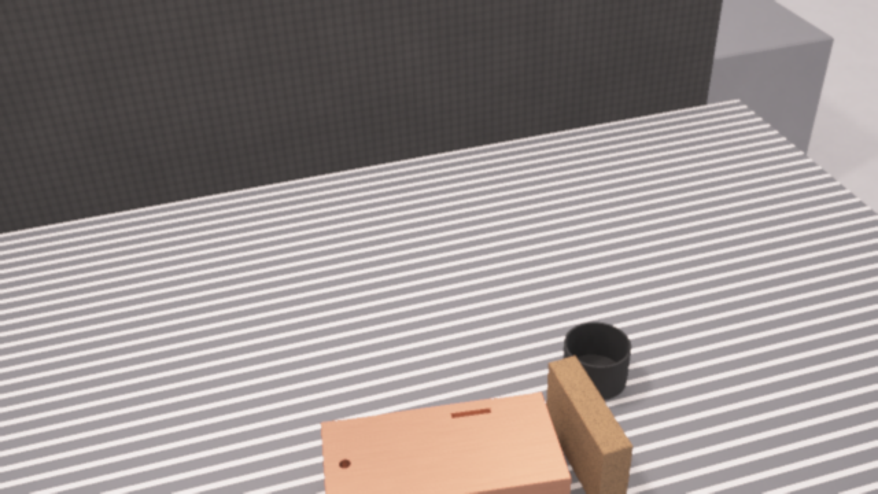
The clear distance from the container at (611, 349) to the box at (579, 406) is 19 mm.
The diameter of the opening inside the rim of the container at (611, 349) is 46 mm.
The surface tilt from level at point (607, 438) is 0°.
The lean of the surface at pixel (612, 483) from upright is 0°.
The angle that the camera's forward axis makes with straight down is 53°.
